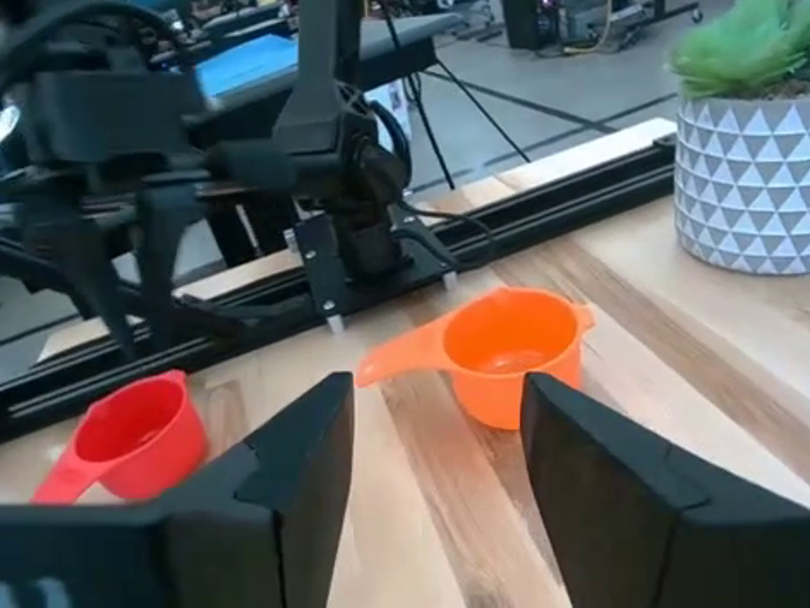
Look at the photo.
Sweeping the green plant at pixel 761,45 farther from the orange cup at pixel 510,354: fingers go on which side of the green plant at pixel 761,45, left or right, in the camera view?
left
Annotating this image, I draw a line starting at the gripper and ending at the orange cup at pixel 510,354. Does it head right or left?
right
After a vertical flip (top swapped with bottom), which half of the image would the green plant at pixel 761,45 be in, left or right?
right
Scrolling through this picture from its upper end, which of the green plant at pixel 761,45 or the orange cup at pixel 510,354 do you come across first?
the green plant
